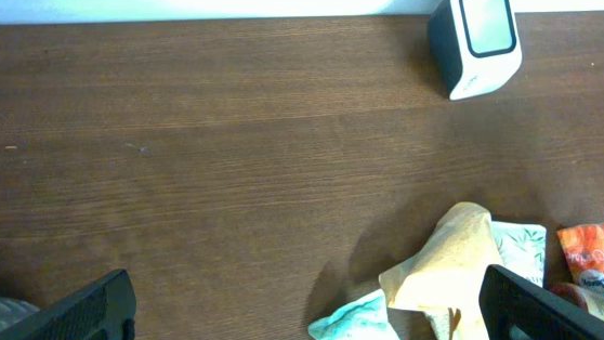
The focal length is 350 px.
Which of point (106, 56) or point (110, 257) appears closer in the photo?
point (110, 257)

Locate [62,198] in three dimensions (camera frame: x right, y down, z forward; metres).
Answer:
(-0.243, 0.029, 0.358)

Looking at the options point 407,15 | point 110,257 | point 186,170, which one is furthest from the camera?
point 407,15

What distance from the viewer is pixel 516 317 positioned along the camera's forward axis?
0.257 ft

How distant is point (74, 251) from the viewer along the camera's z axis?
0.346 m

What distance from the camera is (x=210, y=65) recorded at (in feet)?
1.408

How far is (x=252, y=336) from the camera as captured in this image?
0.347 m

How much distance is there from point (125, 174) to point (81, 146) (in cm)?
5.6

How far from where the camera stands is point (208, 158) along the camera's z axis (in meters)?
0.394

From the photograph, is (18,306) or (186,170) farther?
(186,170)

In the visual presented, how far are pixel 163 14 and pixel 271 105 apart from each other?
17.5 centimetres

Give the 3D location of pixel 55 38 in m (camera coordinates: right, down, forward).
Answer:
(-0.287, -0.153, 0.409)

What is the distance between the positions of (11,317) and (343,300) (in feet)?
0.920

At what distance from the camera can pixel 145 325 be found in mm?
336

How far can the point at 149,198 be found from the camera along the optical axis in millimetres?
372

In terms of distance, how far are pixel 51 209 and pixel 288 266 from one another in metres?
0.245

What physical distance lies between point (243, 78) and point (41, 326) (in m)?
0.391

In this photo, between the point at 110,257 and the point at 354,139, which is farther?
the point at 354,139

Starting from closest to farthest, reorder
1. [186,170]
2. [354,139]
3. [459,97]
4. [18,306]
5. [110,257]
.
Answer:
[18,306], [110,257], [186,170], [354,139], [459,97]

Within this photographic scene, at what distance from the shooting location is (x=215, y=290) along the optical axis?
355 millimetres

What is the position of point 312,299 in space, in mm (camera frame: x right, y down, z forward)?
(11, 134, 366)

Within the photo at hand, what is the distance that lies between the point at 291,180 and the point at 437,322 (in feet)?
0.695

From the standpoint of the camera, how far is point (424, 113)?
45.6 cm
